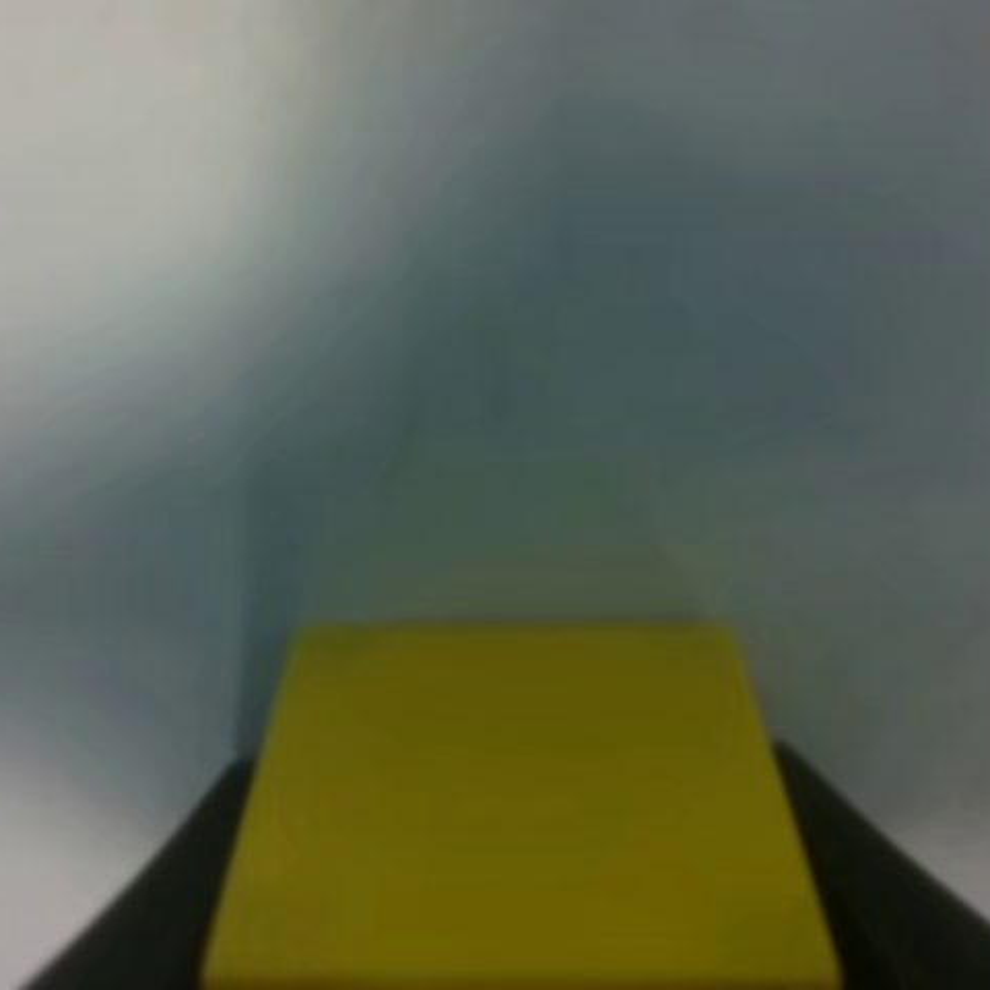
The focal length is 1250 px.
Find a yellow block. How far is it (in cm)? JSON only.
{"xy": [514, 807], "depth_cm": 9.2}
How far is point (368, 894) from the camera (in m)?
0.086
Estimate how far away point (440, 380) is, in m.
0.107
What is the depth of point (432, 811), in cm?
9.2
